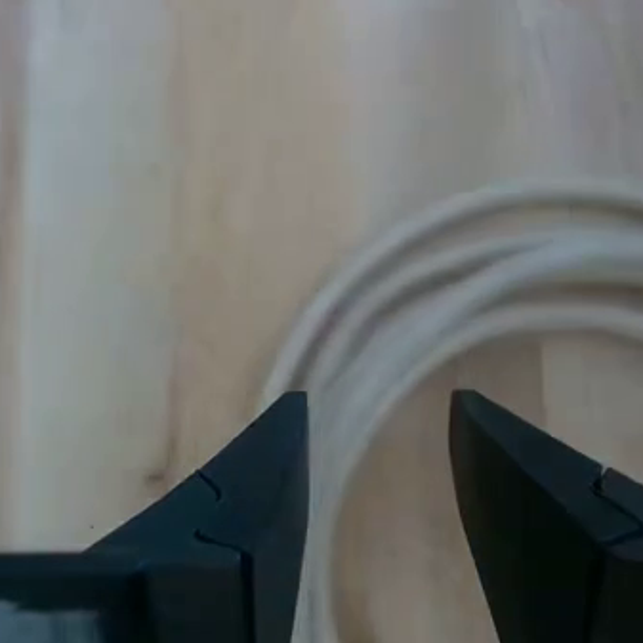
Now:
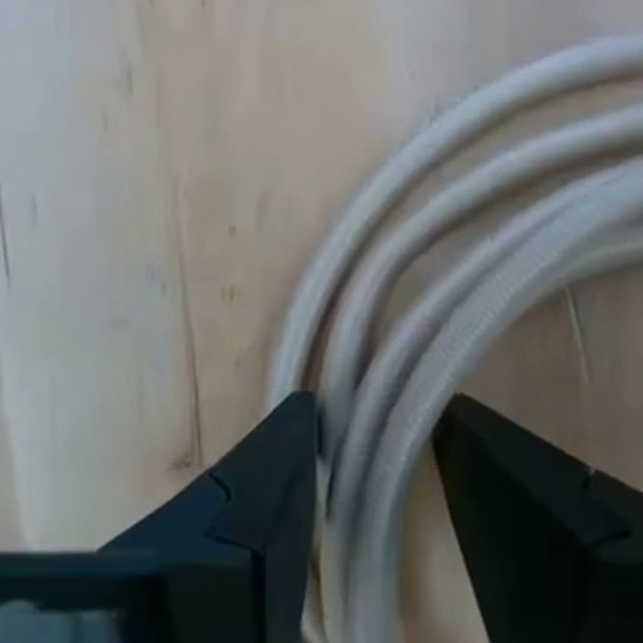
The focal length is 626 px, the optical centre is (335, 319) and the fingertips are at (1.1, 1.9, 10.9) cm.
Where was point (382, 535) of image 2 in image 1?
[326, 553]
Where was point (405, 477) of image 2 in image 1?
[342, 500]
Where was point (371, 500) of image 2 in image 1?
[319, 520]
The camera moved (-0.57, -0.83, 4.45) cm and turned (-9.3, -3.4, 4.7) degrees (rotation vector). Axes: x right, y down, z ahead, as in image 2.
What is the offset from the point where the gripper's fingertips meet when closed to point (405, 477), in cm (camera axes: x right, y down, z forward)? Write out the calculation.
In image 1: (342, 500)
Lens distortion: small
Without the rotation = (342, 500) rotated by (9.3, 3.4, -4.7) degrees = (389, 392)
Shift in y = 392 − 477 = -85 px
Pixels from centre = 392 − 319 = 73 px
Depth = (focal length × move down − pixels from centre × move ahead) / shift = (626 × (-0.83) − 73 × 4.45) / (-85) = (-519.58 − 324.85) / (-85) = -844.43 / (-85) = 9.9 cm
Right of the camera = (x − centre x) × depth / focal length = (405 − 335) × 9.9 / 626 = 1.1 cm
Down from the camera = (y − centre y) × depth / focal length = (477 − 319) × 9.9 / 626 = 2.5 cm
From the fingertips = (right, down, depth) − fingertips = (1.1, 2.5, 9.9) − (1.1, 1.9, 10.9) = (0.0, 0.6, -1.0) cm
Between the fingers? yes
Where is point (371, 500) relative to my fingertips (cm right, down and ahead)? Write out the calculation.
In image 1: (319, 520)
Lens distortion: small
Without the rotation = (319, 520) rotated by (9.3, 3.4, -4.7) degrees = (368, 412)
Shift in y = 412 − 500 = -88 px
Pixels from centre = 412 − 319 = 93 px
Depth = (focal length × move down − pixels from centre × move ahead) / shift = (626 × (-0.83) − 93 × 4.45) / (-88) = (-519.58 − 413.85) / (-88) = -933.43 / (-88) = 10.6 cm
Right of the camera = (x − centre x) × depth / focal length = (371 − 335) × 10.6 / 626 = 0.6 cm
Down from the camera = (y − centre y) × depth / focal length = (500 − 319) × 10.6 / 626 = 3.1 cm
From the fingertips = (right, down, depth) − fingertips = (0.6, 3.1, 10.6) − (1.1, 1.9, 10.9) = (-0.5, 1.2, -0.3) cm
Between the fingers? maybe
